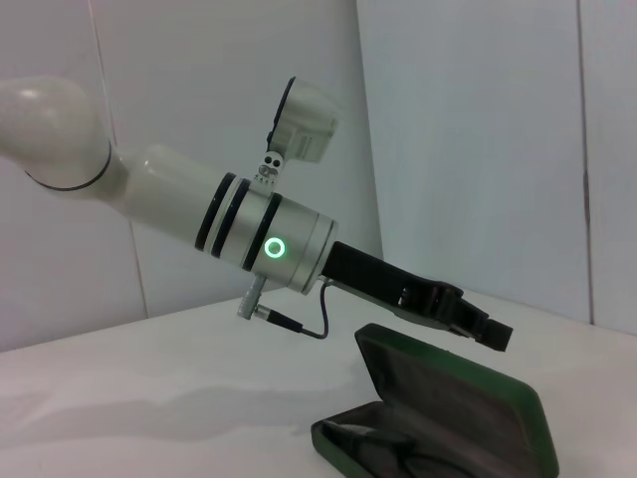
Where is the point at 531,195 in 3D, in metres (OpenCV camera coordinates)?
(0.217, -0.047, 0.636)

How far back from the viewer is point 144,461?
0.453 m

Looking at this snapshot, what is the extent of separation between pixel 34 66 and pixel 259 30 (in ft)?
0.923

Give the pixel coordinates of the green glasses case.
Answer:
[468,407]

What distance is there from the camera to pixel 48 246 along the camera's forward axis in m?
0.742

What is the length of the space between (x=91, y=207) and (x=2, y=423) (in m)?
0.297

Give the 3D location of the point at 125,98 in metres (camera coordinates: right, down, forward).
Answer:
(-0.244, -0.175, 0.744)

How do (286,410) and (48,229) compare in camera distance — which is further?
(48,229)

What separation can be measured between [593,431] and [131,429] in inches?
14.08

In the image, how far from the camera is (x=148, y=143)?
76.8cm

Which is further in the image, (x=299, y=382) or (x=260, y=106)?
(x=260, y=106)

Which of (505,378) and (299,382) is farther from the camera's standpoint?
(299,382)

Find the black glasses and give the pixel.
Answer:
(384, 453)

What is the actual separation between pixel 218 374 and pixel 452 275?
0.348 meters

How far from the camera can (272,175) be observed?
1.253 feet

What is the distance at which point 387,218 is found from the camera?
91.3 cm

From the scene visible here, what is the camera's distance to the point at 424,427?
421 mm

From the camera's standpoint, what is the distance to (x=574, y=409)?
1.517 ft

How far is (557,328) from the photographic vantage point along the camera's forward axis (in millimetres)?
620
